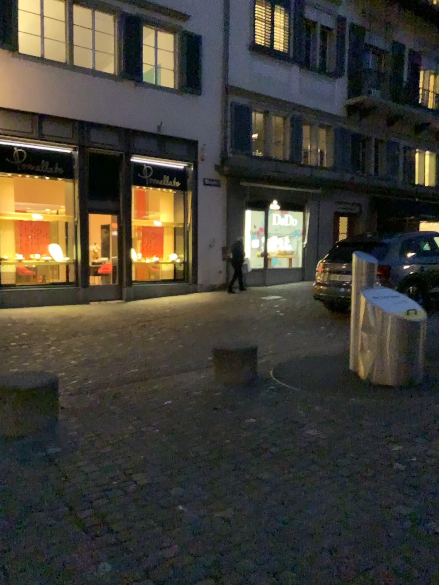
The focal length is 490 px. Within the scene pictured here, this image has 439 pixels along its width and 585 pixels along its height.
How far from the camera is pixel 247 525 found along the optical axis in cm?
242

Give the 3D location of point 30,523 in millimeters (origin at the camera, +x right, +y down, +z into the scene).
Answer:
(-978, 1229, 2525)

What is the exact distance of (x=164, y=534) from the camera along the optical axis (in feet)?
7.79

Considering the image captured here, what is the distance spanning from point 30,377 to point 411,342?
3573 millimetres

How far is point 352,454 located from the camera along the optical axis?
3221 mm

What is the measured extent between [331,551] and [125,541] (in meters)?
0.96

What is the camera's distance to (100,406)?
4.41 metres

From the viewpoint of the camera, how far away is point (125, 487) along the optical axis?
2887 mm

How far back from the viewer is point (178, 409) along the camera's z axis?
14.2ft

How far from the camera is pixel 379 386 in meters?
4.73

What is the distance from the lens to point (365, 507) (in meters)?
2.55

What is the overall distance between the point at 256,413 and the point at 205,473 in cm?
118

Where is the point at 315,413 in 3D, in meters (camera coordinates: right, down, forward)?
(0.81, 1.06, 4.06)

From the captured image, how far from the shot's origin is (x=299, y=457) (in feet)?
10.6

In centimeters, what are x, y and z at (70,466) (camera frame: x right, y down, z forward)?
(-97, 118, 320)
